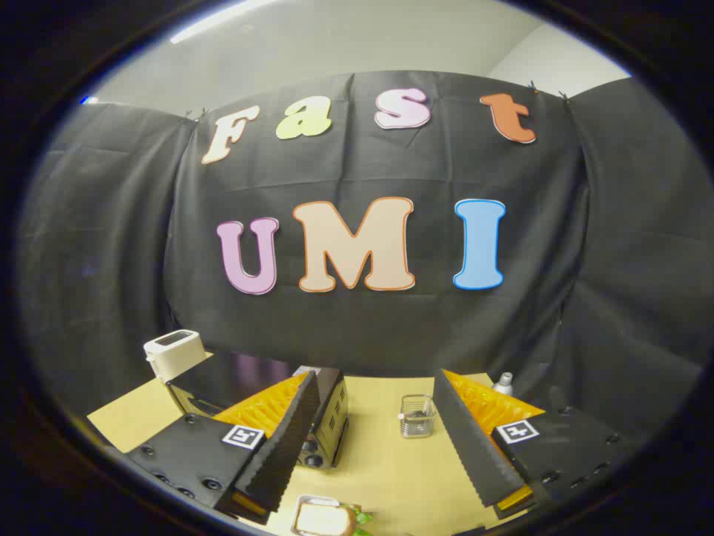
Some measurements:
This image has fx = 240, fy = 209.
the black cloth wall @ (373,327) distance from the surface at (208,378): 51 centimeters.
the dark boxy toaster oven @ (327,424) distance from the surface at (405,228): 59 centimeters.
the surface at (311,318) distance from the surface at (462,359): 53 centimeters.
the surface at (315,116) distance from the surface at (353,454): 114 centimeters.
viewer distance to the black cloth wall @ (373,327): 74 centimeters.
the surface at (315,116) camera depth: 69 centimeters.
